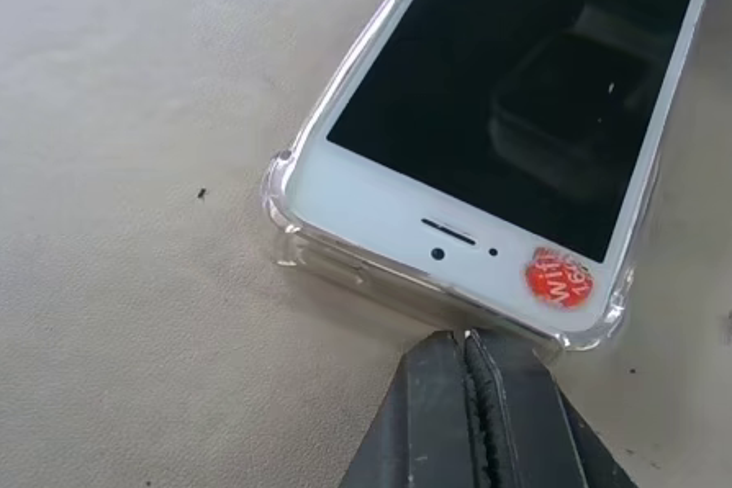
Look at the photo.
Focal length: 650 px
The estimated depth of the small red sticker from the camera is 10.4 centimetres.
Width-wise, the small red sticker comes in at 1.1 centimetres.
